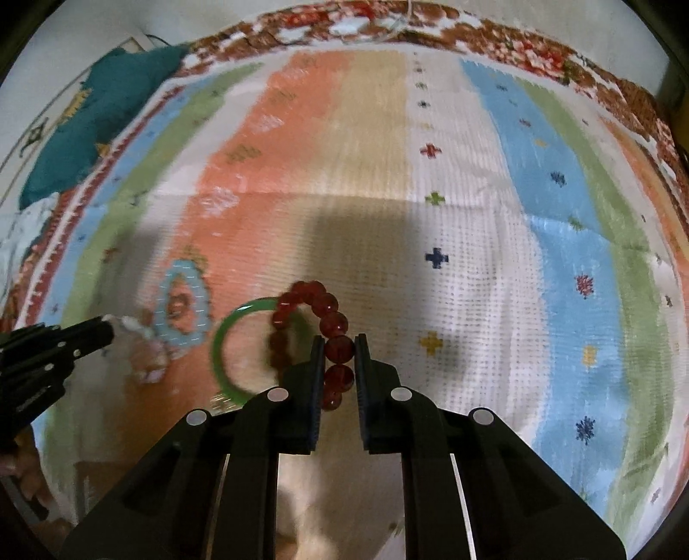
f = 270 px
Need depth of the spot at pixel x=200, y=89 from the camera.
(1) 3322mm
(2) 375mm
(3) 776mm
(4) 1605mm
2
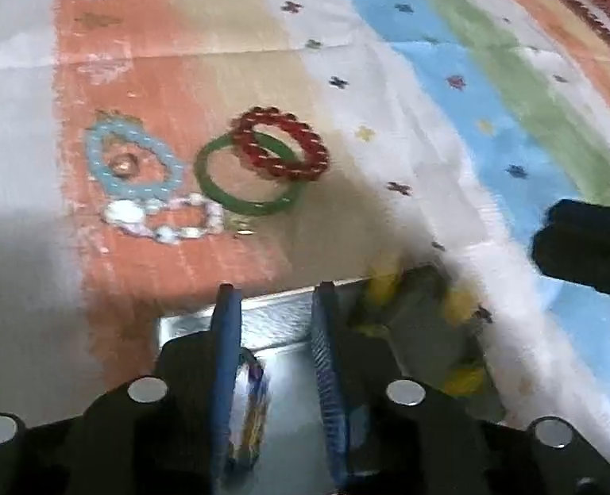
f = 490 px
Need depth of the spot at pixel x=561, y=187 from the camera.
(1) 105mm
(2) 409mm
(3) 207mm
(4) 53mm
2
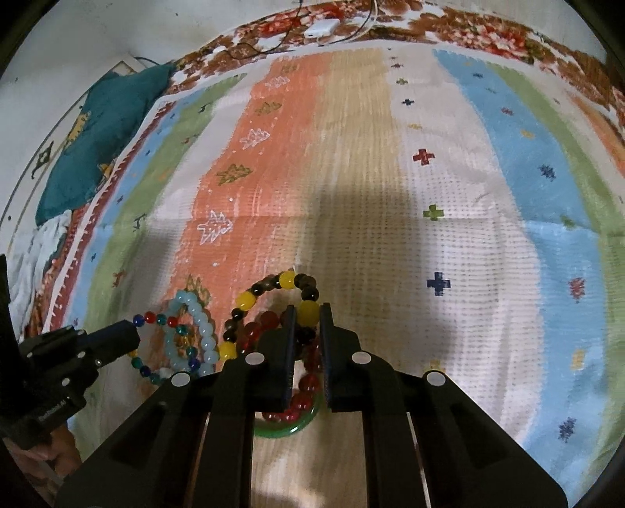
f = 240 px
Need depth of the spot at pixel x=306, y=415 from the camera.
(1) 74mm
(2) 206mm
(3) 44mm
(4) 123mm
4
